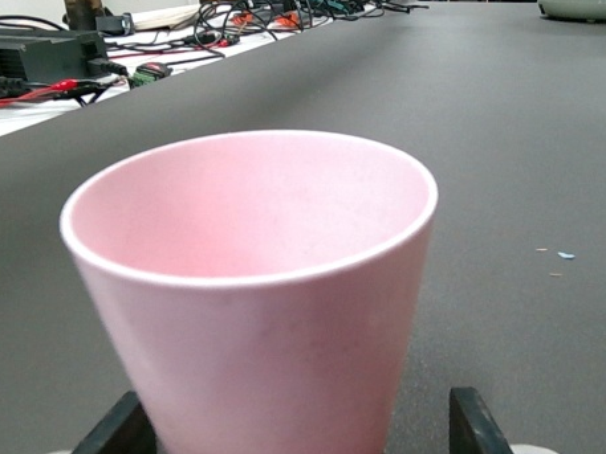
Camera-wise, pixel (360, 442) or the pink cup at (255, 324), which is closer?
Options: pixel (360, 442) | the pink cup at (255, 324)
the pink cup at (255, 324)
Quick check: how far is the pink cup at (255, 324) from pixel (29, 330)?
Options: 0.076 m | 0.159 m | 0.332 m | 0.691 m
0.159 m
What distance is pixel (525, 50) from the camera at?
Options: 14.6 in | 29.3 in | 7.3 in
29.3 in
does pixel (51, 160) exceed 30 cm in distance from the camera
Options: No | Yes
Yes
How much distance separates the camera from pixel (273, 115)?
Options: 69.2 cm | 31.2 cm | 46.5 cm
46.5 cm
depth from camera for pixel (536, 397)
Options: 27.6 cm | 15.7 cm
15.7 cm
